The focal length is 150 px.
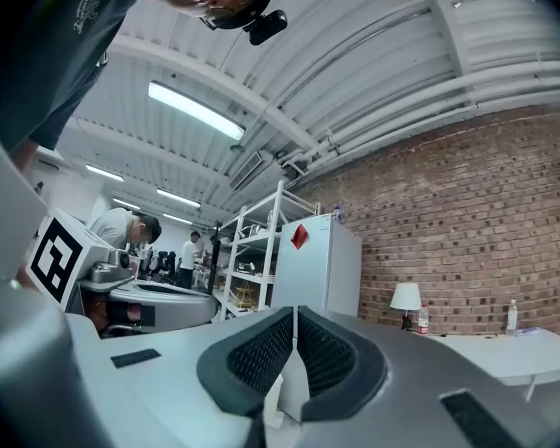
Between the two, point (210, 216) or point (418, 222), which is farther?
point (210, 216)

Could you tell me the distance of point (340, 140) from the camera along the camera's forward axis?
1.418 meters

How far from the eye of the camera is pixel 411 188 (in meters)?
1.016

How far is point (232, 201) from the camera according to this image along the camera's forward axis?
13.929 ft

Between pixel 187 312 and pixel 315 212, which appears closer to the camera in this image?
pixel 187 312

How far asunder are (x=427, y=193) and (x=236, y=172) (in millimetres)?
3028

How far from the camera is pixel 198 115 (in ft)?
4.336

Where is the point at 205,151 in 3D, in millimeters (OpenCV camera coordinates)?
(-1326, -1274, 2434)

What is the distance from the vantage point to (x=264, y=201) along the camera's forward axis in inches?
66.36

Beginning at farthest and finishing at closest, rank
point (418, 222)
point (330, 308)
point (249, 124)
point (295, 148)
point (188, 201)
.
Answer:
point (188, 201), point (295, 148), point (249, 124), point (418, 222), point (330, 308)

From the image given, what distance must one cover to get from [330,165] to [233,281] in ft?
7.596

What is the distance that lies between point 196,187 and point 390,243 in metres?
4.267

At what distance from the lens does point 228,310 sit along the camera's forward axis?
174.1 centimetres

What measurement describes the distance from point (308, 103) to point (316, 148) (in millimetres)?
535

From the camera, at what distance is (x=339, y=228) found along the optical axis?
99.4 cm

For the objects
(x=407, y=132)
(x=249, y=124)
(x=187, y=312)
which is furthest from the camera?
(x=249, y=124)

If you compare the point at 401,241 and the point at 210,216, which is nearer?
the point at 401,241

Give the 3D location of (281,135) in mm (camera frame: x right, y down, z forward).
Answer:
(0, -1252, 1980)

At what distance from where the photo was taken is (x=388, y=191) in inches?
47.12

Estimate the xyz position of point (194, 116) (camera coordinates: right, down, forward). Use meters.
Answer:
(-0.928, -1.137, 1.332)

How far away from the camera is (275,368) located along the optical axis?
6.9cm

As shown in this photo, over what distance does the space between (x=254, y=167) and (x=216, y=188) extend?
74.09 inches

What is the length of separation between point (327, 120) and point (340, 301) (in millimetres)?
1959
